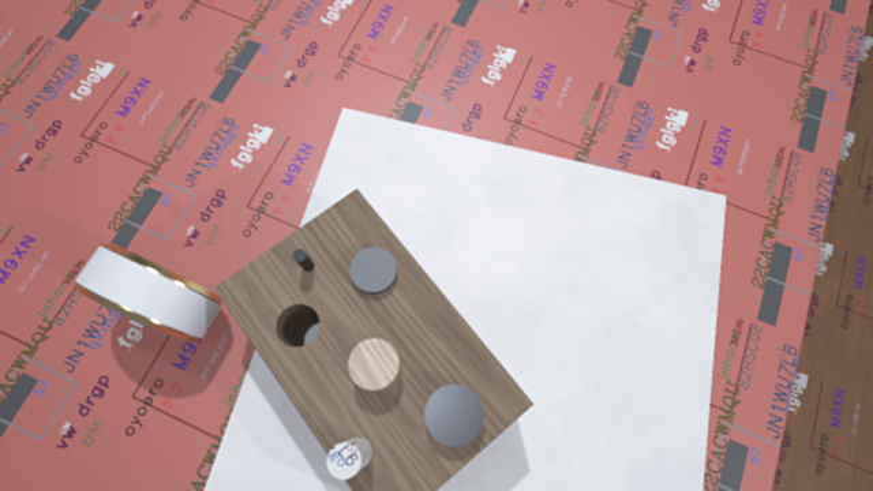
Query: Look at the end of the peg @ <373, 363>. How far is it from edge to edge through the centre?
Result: 1.1 inches
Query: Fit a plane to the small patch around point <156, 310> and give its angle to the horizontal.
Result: 40 deg
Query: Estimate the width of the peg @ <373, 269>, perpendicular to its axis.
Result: 1.1 inches
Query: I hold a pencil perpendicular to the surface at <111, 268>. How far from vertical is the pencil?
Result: 10 deg
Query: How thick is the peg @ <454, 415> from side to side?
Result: 1.3 inches
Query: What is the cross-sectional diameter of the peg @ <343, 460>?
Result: 0.6 inches
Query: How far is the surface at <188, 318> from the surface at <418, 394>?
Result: 6.1 inches
